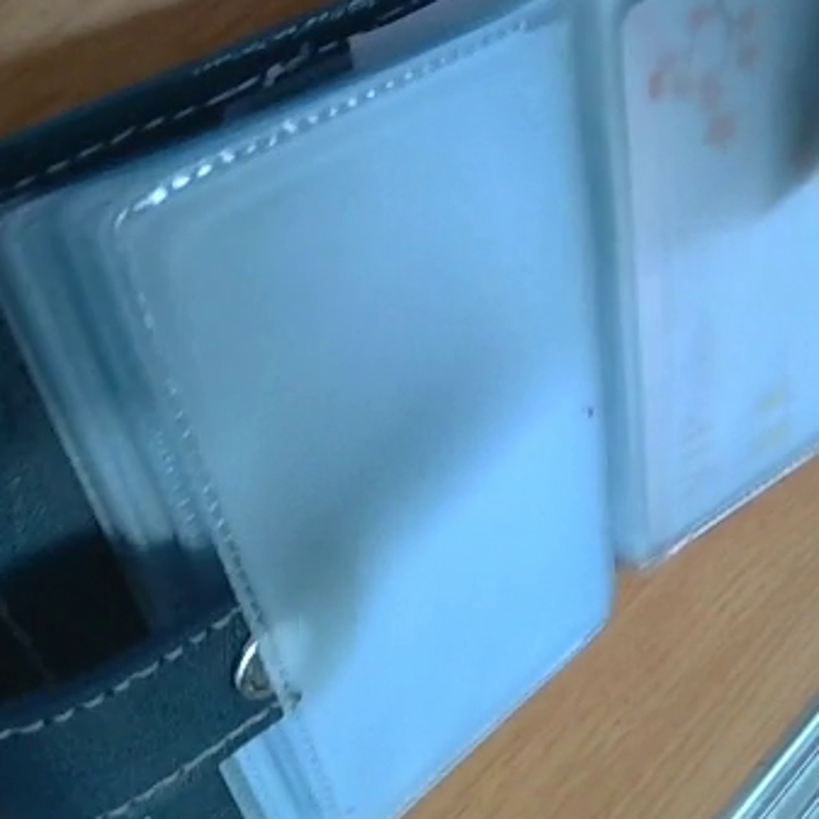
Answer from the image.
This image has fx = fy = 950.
| left or right from the fingertips to the navy-blue bifold card holder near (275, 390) | left |
| Wrist camera up/down from the gripper axis toward the navy-blue bifold card holder | up |
| distance from camera to the navy-blue bifold card holder | 3 inches |
